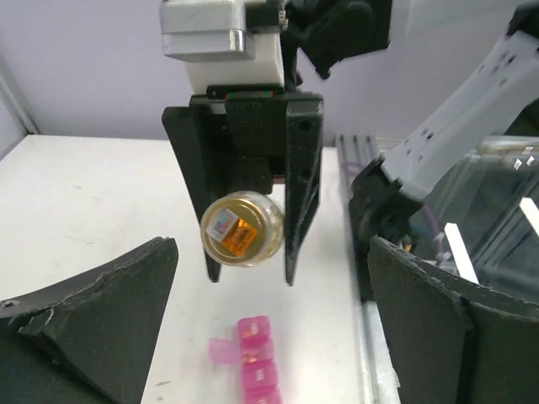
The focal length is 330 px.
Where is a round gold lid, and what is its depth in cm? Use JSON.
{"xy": [232, 223], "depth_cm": 18.4}
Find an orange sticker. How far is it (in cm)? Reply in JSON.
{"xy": [237, 241], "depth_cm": 18.5}
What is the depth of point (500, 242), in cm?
90.5
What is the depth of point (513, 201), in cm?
81.5
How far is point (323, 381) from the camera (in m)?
0.39
